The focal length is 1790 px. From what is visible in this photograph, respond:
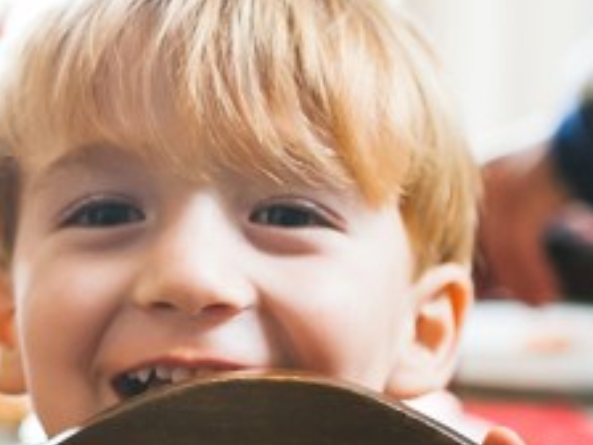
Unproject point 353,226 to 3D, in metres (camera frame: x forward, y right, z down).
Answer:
(0.85, 0.03, 0.00)

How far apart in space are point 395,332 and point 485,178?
0.65m

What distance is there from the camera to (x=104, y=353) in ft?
2.69

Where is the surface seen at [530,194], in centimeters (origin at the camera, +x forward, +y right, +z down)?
(151, 20, -2)

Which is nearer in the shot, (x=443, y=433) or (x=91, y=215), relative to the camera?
(x=443, y=433)

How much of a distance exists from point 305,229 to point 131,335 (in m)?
0.10

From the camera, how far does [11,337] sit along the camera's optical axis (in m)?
0.95

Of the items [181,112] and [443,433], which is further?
[181,112]

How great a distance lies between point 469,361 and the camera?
1697mm

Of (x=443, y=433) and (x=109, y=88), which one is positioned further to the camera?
(x=109, y=88)

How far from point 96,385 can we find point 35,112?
135 mm

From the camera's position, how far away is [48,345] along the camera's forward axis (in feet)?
2.73

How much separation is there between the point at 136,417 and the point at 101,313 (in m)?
0.21

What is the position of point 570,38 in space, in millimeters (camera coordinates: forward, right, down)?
(3660, 556, -374)

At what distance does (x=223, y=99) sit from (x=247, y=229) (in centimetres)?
6

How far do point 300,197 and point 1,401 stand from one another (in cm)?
70

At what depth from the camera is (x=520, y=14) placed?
368 centimetres

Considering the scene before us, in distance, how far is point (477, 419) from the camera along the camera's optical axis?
57.7 inches

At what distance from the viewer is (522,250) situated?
1.60 meters

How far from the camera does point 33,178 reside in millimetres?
866

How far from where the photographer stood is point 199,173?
809 millimetres
